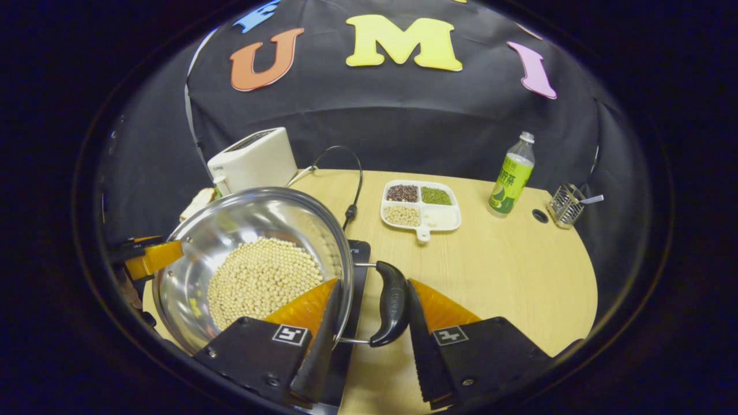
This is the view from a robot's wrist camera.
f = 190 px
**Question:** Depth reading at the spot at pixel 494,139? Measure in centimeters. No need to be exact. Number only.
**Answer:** 47

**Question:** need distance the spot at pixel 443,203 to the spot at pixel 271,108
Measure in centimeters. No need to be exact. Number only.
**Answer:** 63

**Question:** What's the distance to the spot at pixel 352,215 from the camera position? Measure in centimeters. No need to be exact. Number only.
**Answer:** 35

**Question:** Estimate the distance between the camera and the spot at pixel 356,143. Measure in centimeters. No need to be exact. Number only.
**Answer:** 56

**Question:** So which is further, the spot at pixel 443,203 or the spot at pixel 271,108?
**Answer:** spot at pixel 271,108

